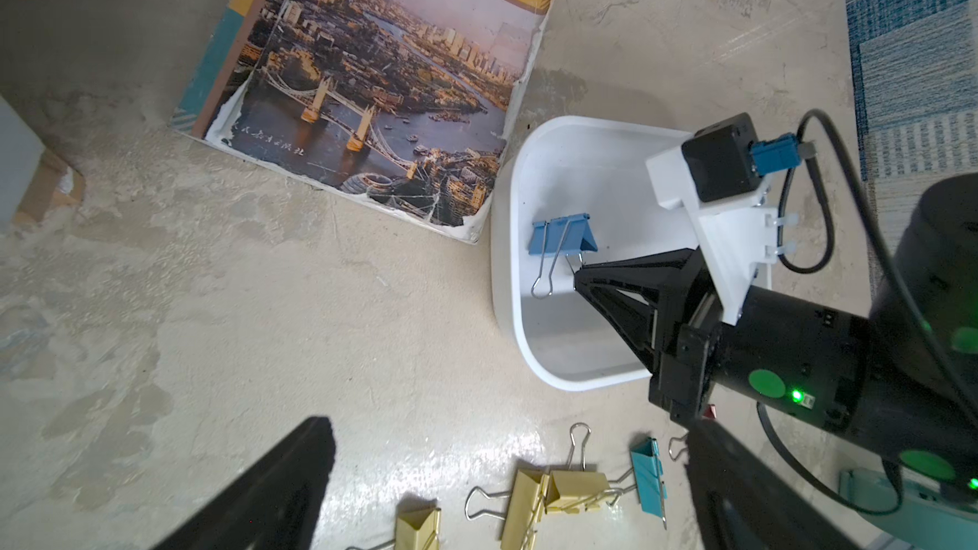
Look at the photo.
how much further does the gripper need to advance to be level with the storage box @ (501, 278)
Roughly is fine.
Roughly 14 centimetres.
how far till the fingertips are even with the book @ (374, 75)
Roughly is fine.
Roughly 19 centimetres.
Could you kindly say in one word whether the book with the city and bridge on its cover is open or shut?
Shut
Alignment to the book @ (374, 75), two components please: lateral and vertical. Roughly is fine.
Left: 9 centimetres and up: 6 centimetres.
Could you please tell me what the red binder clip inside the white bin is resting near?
That clip is blue, not red.
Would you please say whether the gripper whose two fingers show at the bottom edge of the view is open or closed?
It is open.
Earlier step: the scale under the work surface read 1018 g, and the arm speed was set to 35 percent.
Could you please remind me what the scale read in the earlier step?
1018 g
